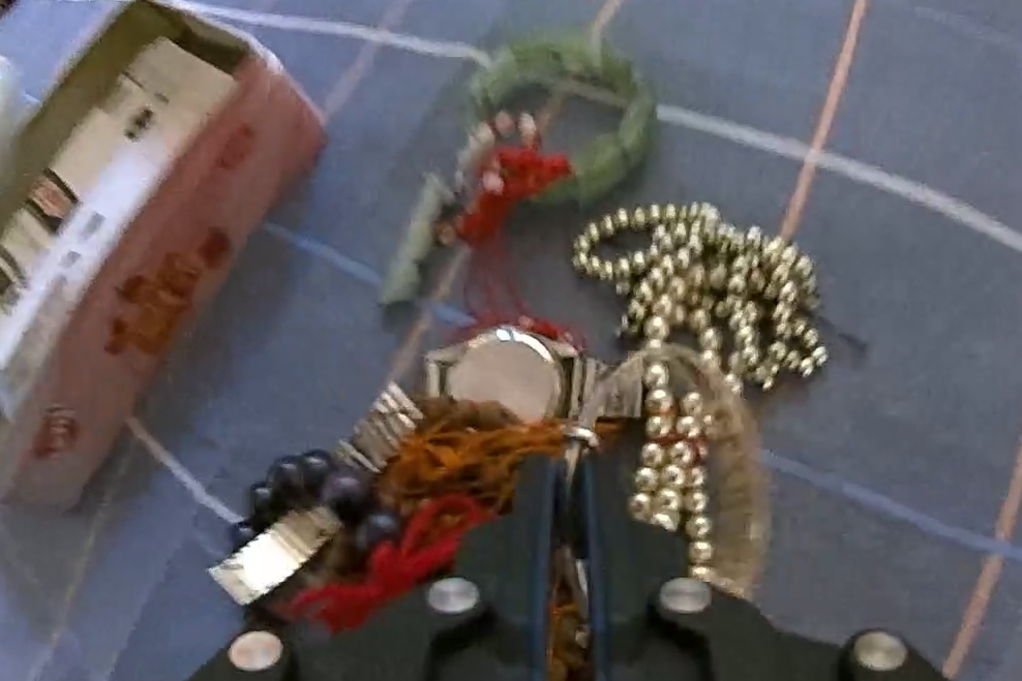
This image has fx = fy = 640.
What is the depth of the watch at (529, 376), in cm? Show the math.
Physical size ≈ 6.0 cm
Opposite edges: (436, 350), (640, 407)
Apparent size = √((640 − 436)² + (407 − 350)²) = 212 px
Depth = focal length × physical size / apparent size = 640 × 6.0 / 212 = 18.1 cm
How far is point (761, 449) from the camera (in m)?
0.16
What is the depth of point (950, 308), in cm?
16.0
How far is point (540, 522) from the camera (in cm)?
9.7
